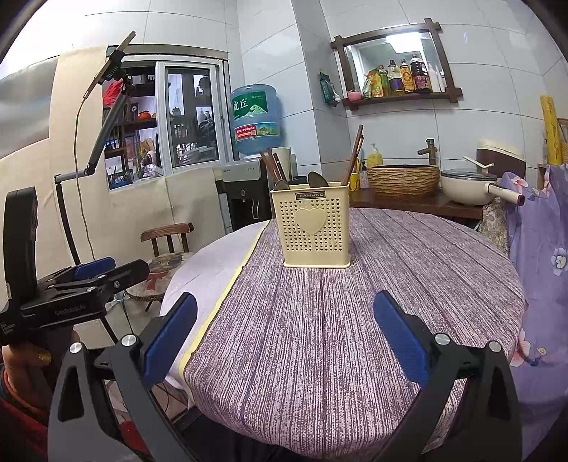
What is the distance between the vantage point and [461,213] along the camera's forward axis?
0.654 m

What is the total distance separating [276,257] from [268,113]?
0.856 metres

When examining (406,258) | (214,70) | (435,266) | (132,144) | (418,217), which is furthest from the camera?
(214,70)

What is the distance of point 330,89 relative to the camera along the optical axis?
1.026m

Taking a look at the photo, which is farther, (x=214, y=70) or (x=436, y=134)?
(x=214, y=70)

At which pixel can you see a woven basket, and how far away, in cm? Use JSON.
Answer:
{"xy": [402, 179], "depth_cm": 82.2}

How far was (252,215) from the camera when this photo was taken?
3.876ft

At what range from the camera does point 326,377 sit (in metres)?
0.186

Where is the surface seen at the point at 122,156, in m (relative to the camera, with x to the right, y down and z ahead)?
(-0.873, -0.402, 0.909)

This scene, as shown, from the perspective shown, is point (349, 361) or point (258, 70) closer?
point (349, 361)

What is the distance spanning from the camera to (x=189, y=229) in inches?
34.97

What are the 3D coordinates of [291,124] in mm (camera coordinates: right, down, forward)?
(40, -594, 1129)

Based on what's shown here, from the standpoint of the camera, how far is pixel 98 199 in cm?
71.7

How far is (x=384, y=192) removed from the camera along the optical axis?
36.24 inches

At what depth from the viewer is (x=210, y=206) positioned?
3.928ft

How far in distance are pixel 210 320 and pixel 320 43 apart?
61.11 inches

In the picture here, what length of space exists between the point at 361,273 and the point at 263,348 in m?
0.222

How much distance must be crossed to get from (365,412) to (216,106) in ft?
4.747
